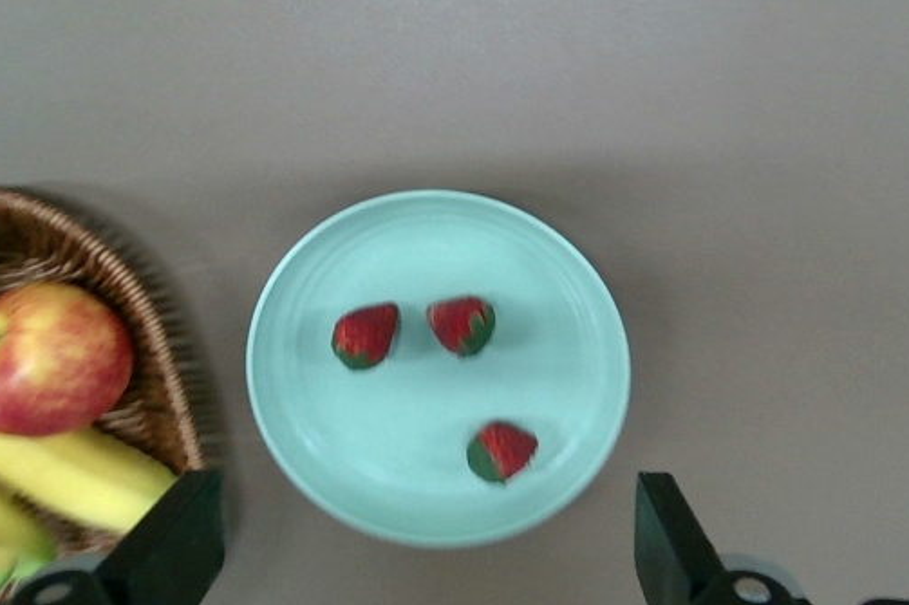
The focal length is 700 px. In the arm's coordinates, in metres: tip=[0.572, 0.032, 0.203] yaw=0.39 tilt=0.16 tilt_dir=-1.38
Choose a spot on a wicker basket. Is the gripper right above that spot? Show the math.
Wicker basket: at (42, 241)
Going straight down, the gripper lands at: (468, 244)
Gap right in the image: about -0.219 m
Gap up in the image: about 0.008 m
Image right, in the arm's axes = (cos(yaw), sin(yaw)) = (cos(0.39), sin(0.39)) = (0.925, 0.380)
Image up, in the arm's axes = (-sin(yaw), cos(yaw)) = (-0.380, 0.925)
Move = gap right * image right + gap up * image up = -0.219 * (0.925, 0.380) + 0.008 * (-0.380, 0.925) = (-0.206, -0.076) m
Goal = tip + move = (0.572, 0.032) + (-0.206, -0.076) = (0.366, -0.044) m
Length of the move = sqrt((-0.206)^2 + (-0.076)^2) = 0.220 m
Lined up (within 0.02 m)? 0.220 >= 0.02, so no
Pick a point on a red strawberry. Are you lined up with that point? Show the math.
Red strawberry: at (364, 333)
Going straight down, the gripper lands at: (468, 244)
Gap right in the image: about -0.052 m
Gap up in the image: about -0.038 m
Image right, in the arm's axes = (cos(yaw), sin(yaw)) = (cos(0.39), sin(0.39)) = (0.925, 0.380)
Image up, in the arm's axes = (-sin(yaw), cos(yaw)) = (-0.380, 0.925)
Move = gap right * image right + gap up * image up = -0.052 * (0.925, 0.380) + (-0.038) * (-0.380, 0.925) = (-0.034, -0.055) m
Goal = tip + move = (0.572, 0.032) + (-0.034, -0.055) = (0.538, -0.023) m
Length of the move = sqrt((-0.034)^2 + (-0.055)^2) = 0.065 m
Lined up (within 0.02 m)? 0.065 >= 0.02, so no
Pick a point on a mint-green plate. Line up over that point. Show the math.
Mint-green plate: at (371, 441)
Going straight down, the gripper lands at: (468, 244)
Gap right in the image: about -0.056 m
Gap up in the image: about -0.113 m
Image right, in the arm's axes = (cos(yaw), sin(yaw)) = (cos(0.39), sin(0.39)) = (0.925, 0.380)
Image up, in the arm's axes = (-sin(yaw), cos(yaw)) = (-0.380, 0.925)
Move = gap right * image right + gap up * image up = -0.056 * (0.925, 0.380) + (-0.113) * (-0.380, 0.925) = (-0.009, -0.126) m
Goal = tip + move = (0.572, 0.032) + (-0.009, -0.126) = (0.563, -0.094) m
Length of the move = sqrt((-0.009)^2 + (-0.126)^2) = 0.126 m
Lined up before moving (within 0.02 m)? 0.126 >= 0.02, so no
